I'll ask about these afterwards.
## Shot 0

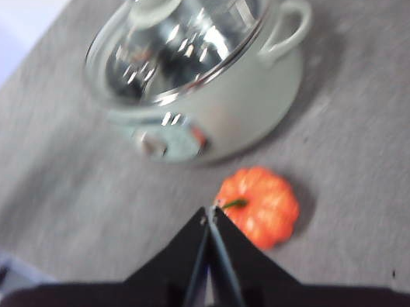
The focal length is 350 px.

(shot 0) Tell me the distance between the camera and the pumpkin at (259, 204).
Along the camera's viewing axis, the pumpkin at (259, 204) is 32.9 cm out.
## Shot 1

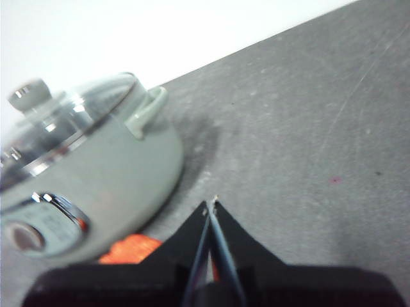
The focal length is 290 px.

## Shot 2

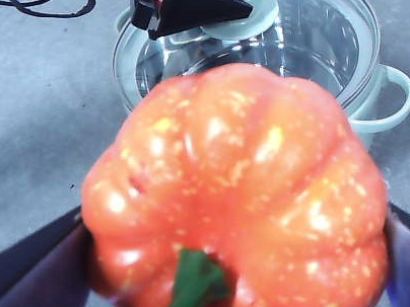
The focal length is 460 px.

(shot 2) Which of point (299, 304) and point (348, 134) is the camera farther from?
Comparing how far point (299, 304) and point (348, 134) are from the camera, the farther is point (348, 134).
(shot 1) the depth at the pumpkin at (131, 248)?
The pumpkin at (131, 248) appears at a camera distance of 25.6 cm.
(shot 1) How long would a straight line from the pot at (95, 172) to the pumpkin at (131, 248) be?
Taking depth into account, the pot at (95, 172) and the pumpkin at (131, 248) are 8.5 cm apart.
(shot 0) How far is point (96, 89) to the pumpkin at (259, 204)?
The real-world distance between point (96, 89) and the pumpkin at (259, 204) is approximately 23.8 cm.
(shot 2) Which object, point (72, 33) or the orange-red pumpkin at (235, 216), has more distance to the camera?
Of point (72, 33) and the orange-red pumpkin at (235, 216), the more distant from the viewpoint is point (72, 33).
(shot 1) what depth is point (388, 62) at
In camera coordinates, point (388, 62) has a depth of 39.2 cm.
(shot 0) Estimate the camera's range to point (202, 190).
The distance between the lens and point (202, 190) is 42.5 cm.
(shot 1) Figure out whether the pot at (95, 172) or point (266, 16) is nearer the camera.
Comparing how far point (266, 16) and the pot at (95, 172) are from the camera, the nearer is the pot at (95, 172).
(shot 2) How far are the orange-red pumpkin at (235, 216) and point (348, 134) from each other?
The Euclidean distance from the orange-red pumpkin at (235, 216) to point (348, 134) measures 3.3 cm.
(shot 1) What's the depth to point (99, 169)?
The range from the camera to point (99, 169) is 29.0 cm.
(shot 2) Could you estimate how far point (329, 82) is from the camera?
The depth of point (329, 82) is 47.6 cm.
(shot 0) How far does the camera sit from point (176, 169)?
The camera is separated from point (176, 169) by 46.0 cm.
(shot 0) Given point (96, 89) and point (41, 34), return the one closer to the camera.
From the camera's viewpoint, the closer of point (96, 89) and point (41, 34) is point (96, 89).
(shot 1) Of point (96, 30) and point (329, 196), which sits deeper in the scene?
From the camera's viewpoint, the farther of point (96, 30) and point (329, 196) is point (96, 30).
